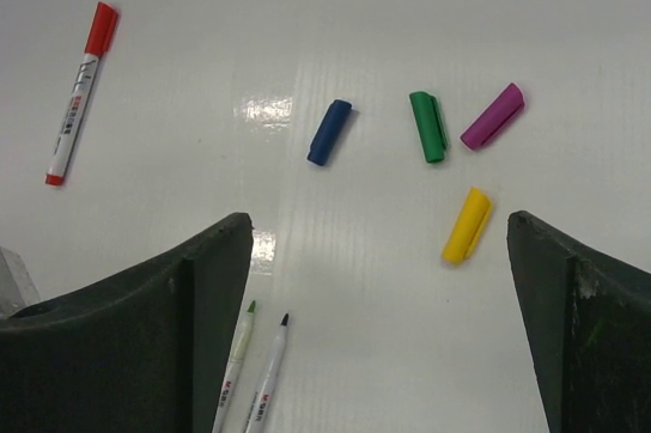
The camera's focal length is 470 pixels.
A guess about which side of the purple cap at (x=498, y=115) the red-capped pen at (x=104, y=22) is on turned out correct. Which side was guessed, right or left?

left

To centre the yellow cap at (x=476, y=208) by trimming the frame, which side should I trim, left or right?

left

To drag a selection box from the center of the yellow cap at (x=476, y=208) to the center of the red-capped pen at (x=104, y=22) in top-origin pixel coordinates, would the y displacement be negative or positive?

negative

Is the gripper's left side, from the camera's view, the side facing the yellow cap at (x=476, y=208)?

no

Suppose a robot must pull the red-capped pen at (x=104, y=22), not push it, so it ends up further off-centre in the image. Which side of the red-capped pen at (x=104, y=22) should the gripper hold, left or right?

left

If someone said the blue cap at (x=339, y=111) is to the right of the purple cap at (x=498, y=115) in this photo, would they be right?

no

